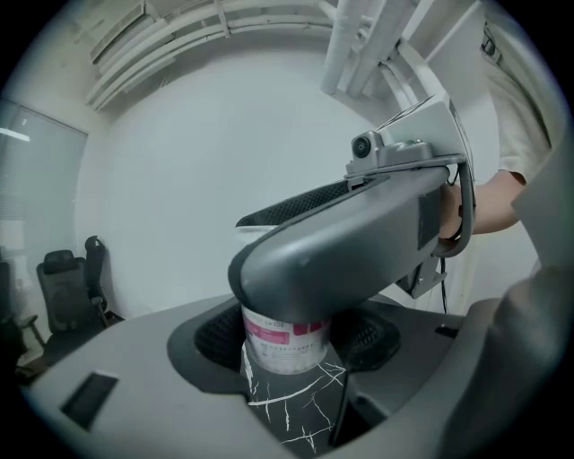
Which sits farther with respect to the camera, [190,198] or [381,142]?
[190,198]

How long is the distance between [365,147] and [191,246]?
1.02m

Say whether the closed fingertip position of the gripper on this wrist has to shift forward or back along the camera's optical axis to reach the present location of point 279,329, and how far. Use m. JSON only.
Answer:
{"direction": "back", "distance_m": 0.060}

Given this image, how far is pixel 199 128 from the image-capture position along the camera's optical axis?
0.79 m

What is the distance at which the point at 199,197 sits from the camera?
0.80m

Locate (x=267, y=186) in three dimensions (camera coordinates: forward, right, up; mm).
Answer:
(797, -113, 254)

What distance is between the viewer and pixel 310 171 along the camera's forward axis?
2.613 feet

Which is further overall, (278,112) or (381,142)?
(278,112)

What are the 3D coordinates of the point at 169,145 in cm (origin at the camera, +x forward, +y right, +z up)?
(79.4, -94.1, 66.6)

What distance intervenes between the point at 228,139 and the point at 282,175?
0.47 metres

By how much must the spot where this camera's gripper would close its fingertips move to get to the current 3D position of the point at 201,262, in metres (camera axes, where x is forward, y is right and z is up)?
(0.700, -0.578, -0.178)

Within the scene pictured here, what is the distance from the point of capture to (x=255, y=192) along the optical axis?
797 millimetres

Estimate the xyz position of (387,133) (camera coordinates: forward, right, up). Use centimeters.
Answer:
(10.3, 10.3, 9.7)

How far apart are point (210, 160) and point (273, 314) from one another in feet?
3.35

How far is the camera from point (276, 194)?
0.80 meters

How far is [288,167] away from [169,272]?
1.14 meters

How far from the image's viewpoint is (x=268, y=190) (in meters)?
0.80

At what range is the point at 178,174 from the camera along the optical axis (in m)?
0.80

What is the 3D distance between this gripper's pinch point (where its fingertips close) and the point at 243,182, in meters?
0.81

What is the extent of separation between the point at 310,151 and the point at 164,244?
122.6cm

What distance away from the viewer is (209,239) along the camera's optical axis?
0.81 m

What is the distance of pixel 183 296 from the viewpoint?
81.3 centimetres

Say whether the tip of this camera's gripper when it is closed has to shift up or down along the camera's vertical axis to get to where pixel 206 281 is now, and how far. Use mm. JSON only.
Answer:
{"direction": "down", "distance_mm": 316}

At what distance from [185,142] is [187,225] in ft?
2.14
